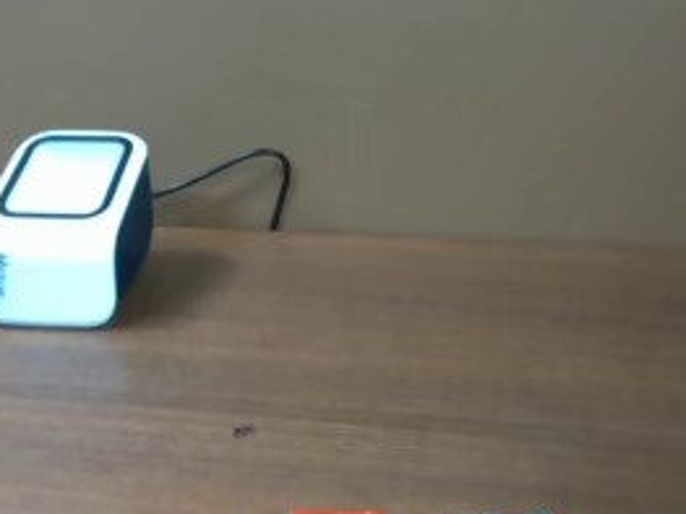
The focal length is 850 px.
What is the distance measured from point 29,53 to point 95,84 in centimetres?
5.1

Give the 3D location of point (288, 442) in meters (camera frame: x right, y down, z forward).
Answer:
(-0.026, 0.090, 0.415)

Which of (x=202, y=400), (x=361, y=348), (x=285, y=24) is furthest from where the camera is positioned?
(x=285, y=24)

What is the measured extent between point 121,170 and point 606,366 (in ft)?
1.039

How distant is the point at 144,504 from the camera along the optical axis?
0.376m

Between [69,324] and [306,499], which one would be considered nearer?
[306,499]

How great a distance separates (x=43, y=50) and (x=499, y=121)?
0.331 m

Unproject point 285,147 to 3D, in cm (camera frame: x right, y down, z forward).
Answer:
(-4.1, -8.0, 62.4)

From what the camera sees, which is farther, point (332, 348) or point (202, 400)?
point (332, 348)

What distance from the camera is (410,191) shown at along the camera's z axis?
2.051 ft

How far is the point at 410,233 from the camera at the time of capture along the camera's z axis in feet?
2.100

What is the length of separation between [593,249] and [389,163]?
0.161 meters

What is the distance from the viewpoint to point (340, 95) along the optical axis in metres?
0.601

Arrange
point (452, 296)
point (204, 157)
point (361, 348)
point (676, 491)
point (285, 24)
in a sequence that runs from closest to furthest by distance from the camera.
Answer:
point (676, 491) < point (361, 348) < point (452, 296) < point (285, 24) < point (204, 157)

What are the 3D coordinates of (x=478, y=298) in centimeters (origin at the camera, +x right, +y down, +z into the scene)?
(8.8, 2.7, 54.3)

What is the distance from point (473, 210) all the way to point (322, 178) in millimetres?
114

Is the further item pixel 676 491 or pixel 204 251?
pixel 204 251

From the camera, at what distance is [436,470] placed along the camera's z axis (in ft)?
1.287

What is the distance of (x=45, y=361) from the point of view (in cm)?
48.5

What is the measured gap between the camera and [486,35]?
0.569 metres

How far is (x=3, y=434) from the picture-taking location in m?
0.423

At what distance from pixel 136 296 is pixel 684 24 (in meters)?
0.400

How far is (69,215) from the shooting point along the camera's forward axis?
50.9cm
